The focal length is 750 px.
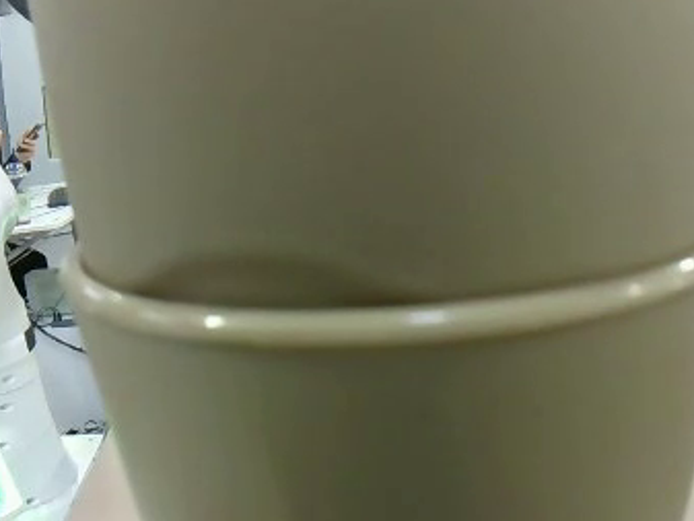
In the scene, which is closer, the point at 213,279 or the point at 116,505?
the point at 213,279

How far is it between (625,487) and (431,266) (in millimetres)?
31

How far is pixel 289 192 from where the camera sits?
0.175ft

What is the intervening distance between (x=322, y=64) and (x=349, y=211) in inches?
0.42

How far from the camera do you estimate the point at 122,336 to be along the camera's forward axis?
0.204ft

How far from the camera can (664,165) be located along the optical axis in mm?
56

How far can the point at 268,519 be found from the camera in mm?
63

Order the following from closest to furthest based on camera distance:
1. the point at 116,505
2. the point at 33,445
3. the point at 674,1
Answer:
the point at 674,1, the point at 116,505, the point at 33,445

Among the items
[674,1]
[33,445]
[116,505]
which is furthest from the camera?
[33,445]

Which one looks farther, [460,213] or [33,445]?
[33,445]

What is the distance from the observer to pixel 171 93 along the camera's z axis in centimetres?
5.3

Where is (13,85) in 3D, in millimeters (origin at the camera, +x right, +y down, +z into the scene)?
(-2498, -1367, 5097)

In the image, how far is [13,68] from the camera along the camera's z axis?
507.8cm

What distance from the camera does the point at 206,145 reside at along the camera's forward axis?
0.054 m

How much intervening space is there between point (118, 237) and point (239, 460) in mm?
22

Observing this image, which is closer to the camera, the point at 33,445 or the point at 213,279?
the point at 213,279

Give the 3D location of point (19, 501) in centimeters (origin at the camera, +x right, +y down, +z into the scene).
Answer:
(-38.4, 27.0, 76.8)

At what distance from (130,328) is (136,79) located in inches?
0.83

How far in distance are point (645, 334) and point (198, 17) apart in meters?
0.043

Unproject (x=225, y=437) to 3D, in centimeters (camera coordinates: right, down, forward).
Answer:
(-1.0, 1.5, 6.1)

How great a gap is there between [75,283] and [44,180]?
3592mm

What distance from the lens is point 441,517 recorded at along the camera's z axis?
0.198 feet

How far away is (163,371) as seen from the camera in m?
0.061
